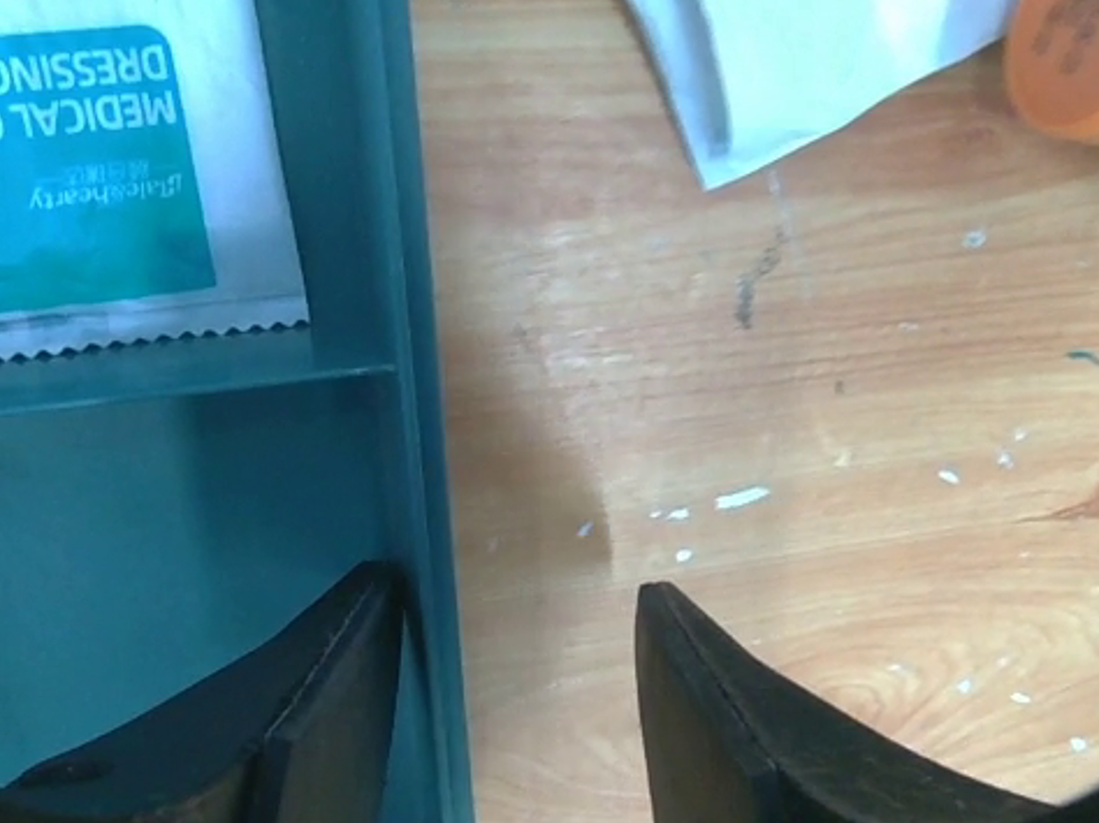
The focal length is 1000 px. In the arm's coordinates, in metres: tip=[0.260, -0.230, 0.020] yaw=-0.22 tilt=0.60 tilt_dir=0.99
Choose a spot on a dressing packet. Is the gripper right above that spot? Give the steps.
Dressing packet: pixel (5, 73)
Spot straight below the gripper: (499, 568)
Gap right in the image ≈ -0.062 m
Gap up in the image ≈ 0.071 m
Image right, in the arm's axes = (cos(yaw), sin(yaw)) = (cos(-0.22), sin(-0.22)) = (0.976, -0.218)
Image up, in the arm's axes = (-sin(yaw), cos(yaw)) = (0.218, 0.976)
Move = gap right × image right + gap up × image up = -0.062 × (0.976, -0.218) + 0.071 × (0.218, 0.976) = (-0.045, 0.083) m
Goal = tip + move = (0.260, -0.230) + (-0.045, 0.083) = (0.215, -0.147) m
Distance to move = √((-0.045)² + 0.083²) = 0.094 m
Lined up (within 0.02 m)? 0.094 ≥ 0.02, so no
